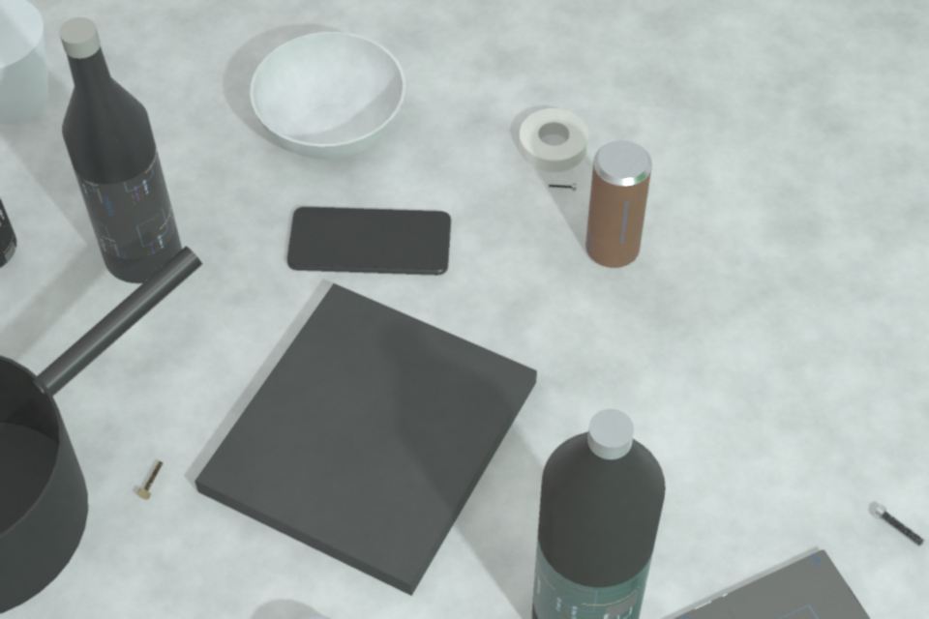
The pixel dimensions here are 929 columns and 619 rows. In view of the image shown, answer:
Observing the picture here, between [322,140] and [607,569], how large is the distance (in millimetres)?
644

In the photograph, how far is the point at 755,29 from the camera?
167.7 cm

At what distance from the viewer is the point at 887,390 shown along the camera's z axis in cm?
141.3

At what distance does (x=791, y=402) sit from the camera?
1.406m

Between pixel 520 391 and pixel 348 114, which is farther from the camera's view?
pixel 348 114

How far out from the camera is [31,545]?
1246mm

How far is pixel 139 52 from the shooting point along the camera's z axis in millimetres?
1662

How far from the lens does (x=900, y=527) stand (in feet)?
4.344

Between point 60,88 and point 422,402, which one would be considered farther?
point 60,88

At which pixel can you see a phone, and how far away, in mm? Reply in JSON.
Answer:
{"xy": [370, 241], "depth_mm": 1504}

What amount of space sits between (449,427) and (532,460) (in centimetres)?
8.0

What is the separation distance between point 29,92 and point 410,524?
625 mm

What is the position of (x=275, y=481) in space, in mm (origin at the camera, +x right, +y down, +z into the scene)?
(-164, 149, 1338)

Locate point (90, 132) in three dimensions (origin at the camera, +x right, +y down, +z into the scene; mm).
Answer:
(-320, -152, 1322)

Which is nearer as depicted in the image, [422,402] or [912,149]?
[422,402]

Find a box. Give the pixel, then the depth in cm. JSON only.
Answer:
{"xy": [369, 436], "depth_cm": 136.3}

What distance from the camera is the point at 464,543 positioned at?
4.356 ft

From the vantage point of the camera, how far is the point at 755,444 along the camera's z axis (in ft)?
4.533

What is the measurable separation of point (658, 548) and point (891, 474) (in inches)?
8.76
